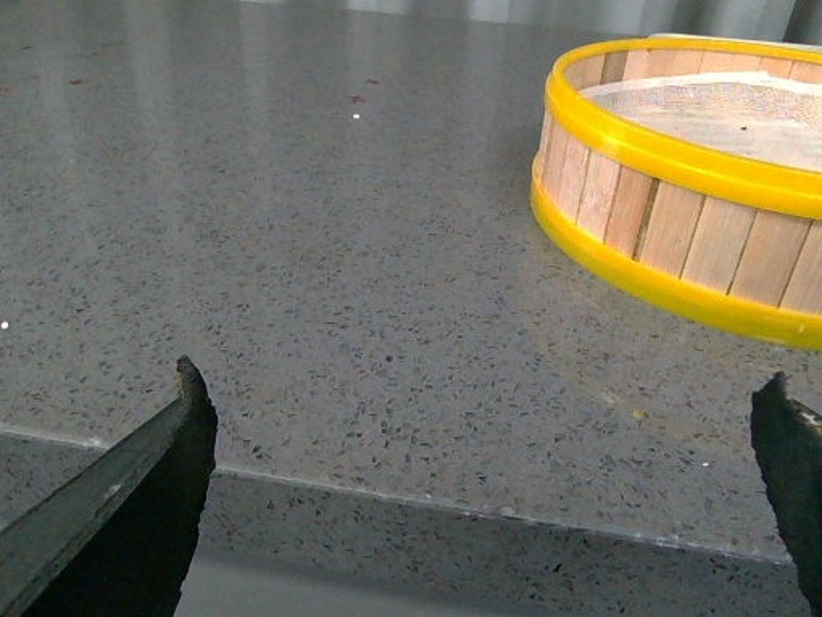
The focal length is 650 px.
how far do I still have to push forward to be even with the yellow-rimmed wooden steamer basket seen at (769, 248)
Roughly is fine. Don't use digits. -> Five inches.
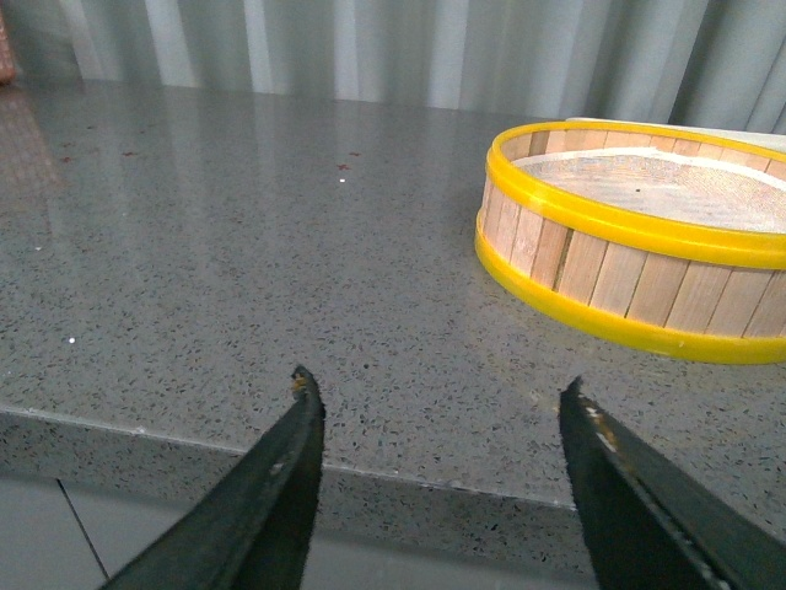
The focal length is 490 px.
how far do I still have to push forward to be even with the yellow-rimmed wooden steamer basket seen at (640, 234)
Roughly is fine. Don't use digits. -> Five inches.
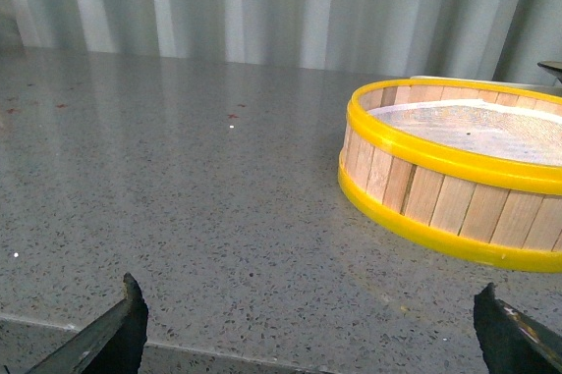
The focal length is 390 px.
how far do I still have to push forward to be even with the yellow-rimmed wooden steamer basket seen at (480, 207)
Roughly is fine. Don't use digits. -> Five inches.
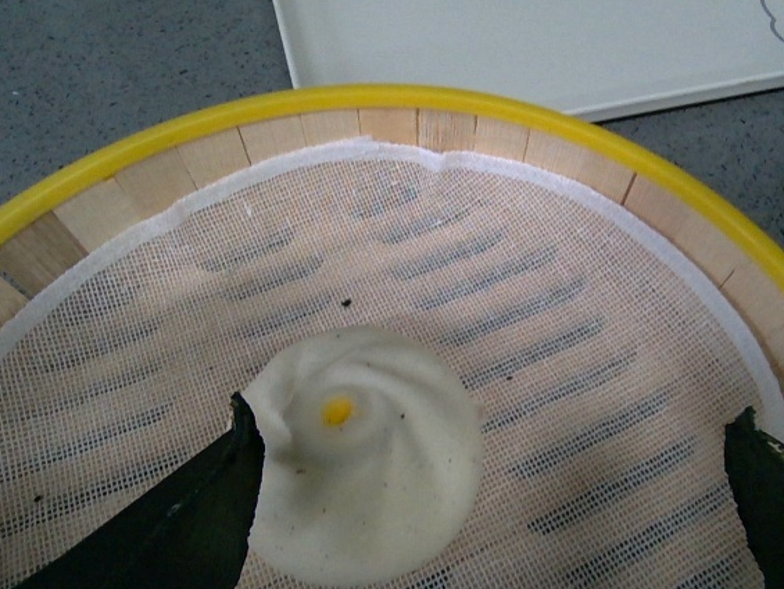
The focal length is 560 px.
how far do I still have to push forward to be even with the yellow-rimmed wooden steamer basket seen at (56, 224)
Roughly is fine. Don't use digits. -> Two inches.
